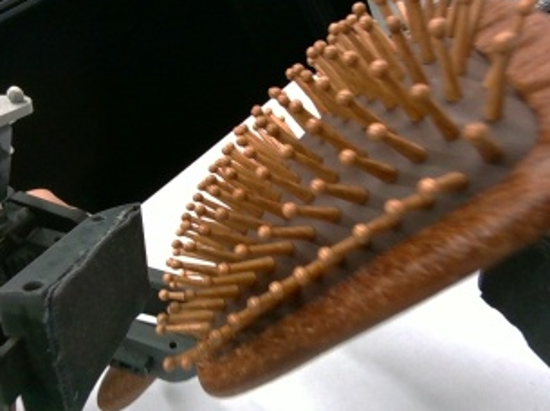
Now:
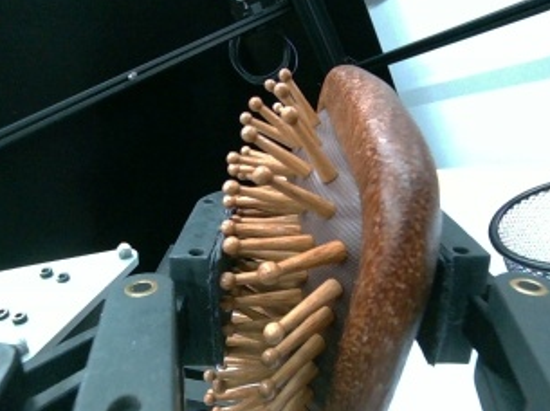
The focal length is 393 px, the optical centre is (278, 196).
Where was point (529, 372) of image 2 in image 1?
on the gripper
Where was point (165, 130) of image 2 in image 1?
[114, 41]
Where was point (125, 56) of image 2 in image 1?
out of view
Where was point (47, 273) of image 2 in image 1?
moved
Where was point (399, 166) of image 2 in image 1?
moved
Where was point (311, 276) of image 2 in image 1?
moved
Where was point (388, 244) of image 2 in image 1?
moved
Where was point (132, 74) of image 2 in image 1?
out of view
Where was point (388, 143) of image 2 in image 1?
moved
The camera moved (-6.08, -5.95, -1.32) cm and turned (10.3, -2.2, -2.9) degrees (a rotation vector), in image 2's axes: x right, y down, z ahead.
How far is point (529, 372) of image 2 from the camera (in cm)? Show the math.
Match in image 1: it moves with the camera, so can't triangulate
Depth by eye ≈ 5.8 cm
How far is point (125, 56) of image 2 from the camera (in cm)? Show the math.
Match in image 1: out of view, so can't triangulate
Depth by eye ≈ 123.1 cm
